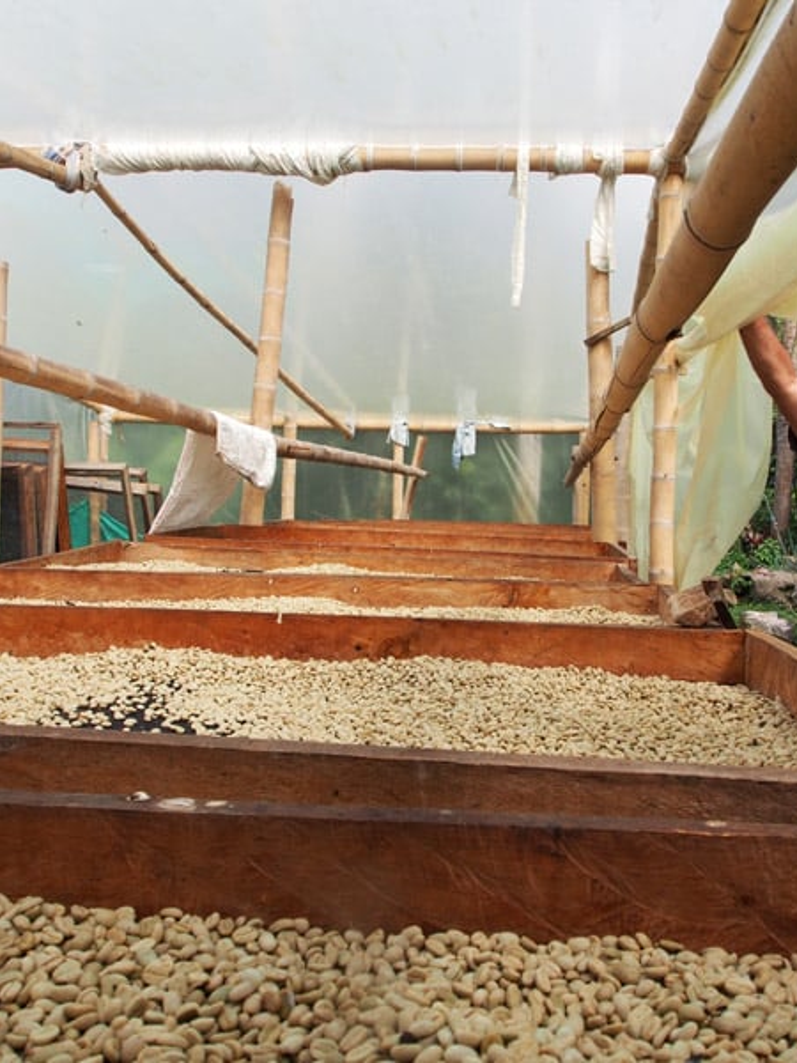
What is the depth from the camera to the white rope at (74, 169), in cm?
478.1
